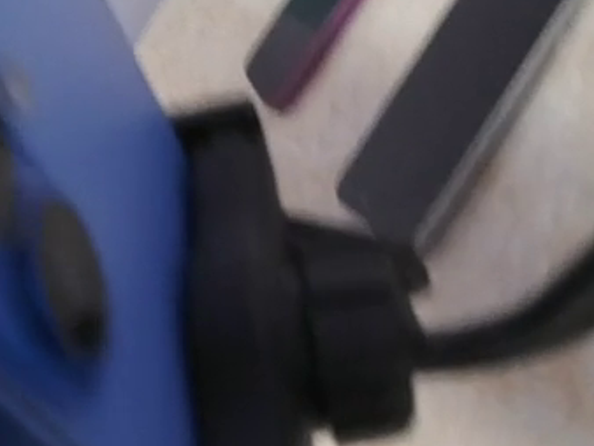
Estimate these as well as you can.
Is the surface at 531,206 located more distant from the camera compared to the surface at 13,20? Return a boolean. true
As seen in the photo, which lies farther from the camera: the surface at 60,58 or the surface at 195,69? the surface at 195,69
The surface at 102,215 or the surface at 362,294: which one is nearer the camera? the surface at 102,215
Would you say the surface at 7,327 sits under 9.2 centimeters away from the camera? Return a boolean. true
